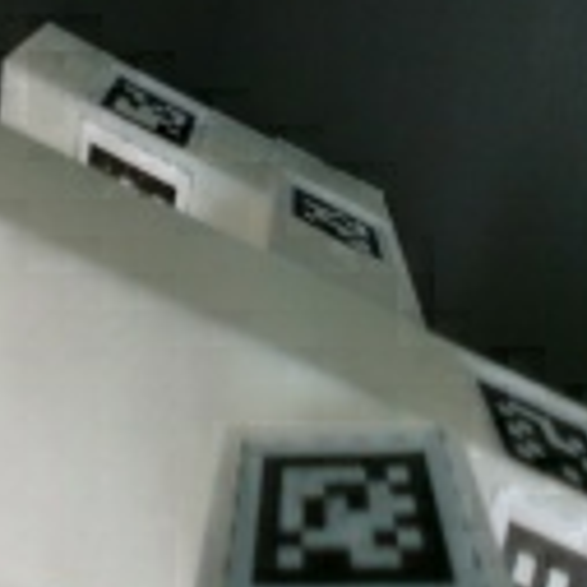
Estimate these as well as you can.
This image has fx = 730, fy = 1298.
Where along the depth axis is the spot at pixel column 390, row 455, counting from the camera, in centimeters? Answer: 8.6 cm
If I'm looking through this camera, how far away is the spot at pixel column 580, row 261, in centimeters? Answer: 19.9 cm
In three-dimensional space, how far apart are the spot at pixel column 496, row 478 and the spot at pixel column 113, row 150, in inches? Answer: 3.9 in
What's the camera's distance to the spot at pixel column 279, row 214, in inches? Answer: 6.1 in
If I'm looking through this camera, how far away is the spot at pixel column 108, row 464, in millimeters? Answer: 104 mm
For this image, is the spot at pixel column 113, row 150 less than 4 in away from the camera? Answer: No
